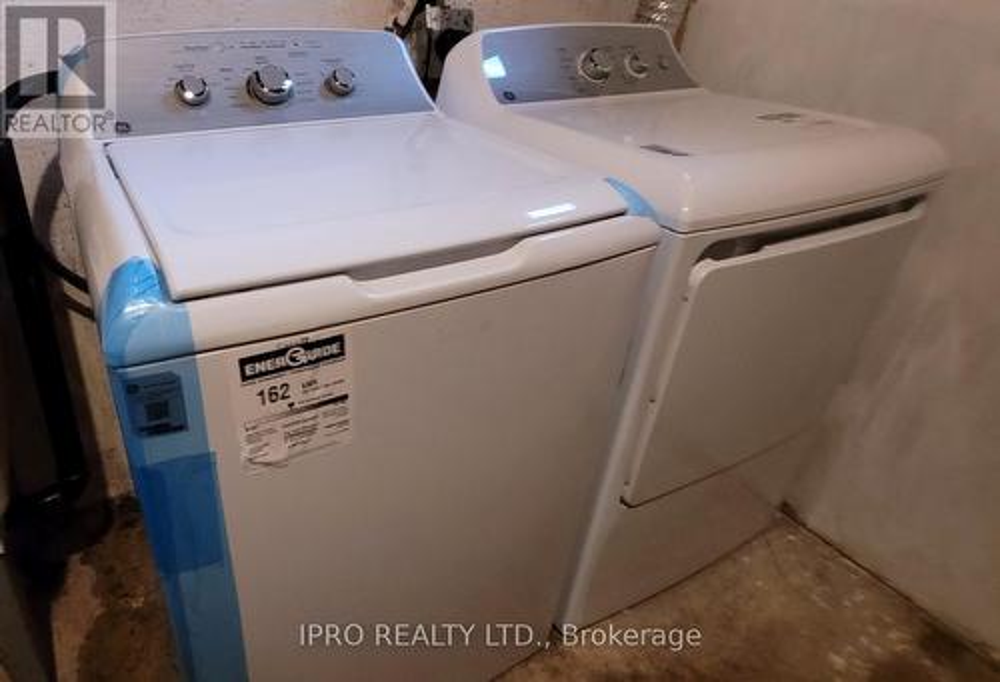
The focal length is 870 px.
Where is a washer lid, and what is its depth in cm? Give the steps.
Position in the image: (341, 199)
Endpoints: (133, 207), (609, 187)
Apparent size = sqrt((609 - 133)^2 + (207 - 187)^2) = 476 px
Actual size: about 60.0 cm
Depth = focal length * actual size / apparent size = 870 * 60.0 / 476 = 109.7 cm
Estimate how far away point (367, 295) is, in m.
0.971
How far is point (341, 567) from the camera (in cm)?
117.1
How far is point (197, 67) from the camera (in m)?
1.325
